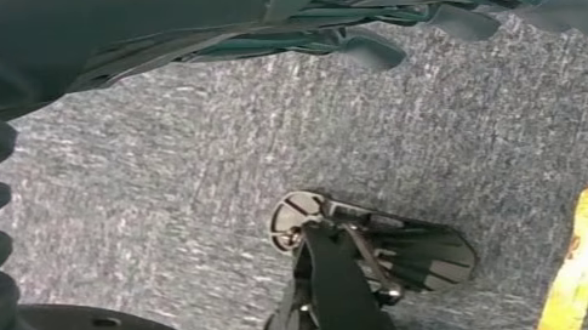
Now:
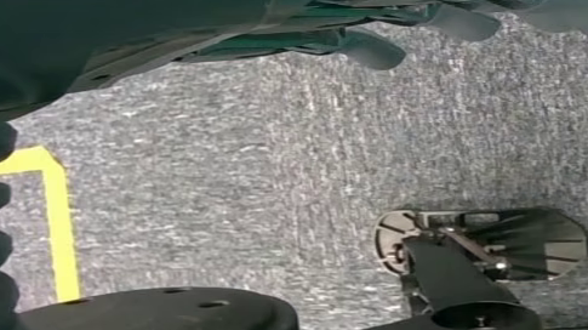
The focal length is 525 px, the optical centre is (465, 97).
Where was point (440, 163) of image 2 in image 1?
[371, 158]
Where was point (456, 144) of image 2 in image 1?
[394, 146]
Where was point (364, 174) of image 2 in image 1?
[292, 147]
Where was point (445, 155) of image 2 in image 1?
[378, 153]
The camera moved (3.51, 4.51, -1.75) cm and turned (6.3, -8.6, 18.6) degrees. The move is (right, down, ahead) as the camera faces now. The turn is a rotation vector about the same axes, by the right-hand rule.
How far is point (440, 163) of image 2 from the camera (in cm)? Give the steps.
Same point in image 1: (371, 158)
Lens distortion: small
Without the rotation = (371, 158) rotated by (-6.3, 8.6, -18.6) degrees = (482, 230)
Shift in y = 230 - 163 = 67 px
Pixels from centre = 230 - 97 = 133 px
Depth = (focal length * move down - pixels from centre * move ahead) / shift = (525 * 4.51 - 133 * (-1.75)) / 67 = (2367.75 - (-232.75)) / 67 = 2600.5 / 67 = 38.8 cm
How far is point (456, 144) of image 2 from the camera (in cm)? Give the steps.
Same point in image 1: (394, 146)
Lens distortion: small
Without the rotation = (394, 146) rotated by (-6.3, 8.6, -18.6) degrees = (500, 211)
Shift in y = 211 - 144 = 67 px
Pixels from centre = 211 - 97 = 114 px
Depth = (focal length * move down - pixels from centre * move ahead) / shift = (525 * 4.51 - 114 * (-1.75)) / 67 = (2367.75 - (-199.5)) / 67 = 2567.25 / 67 = 38.3 cm
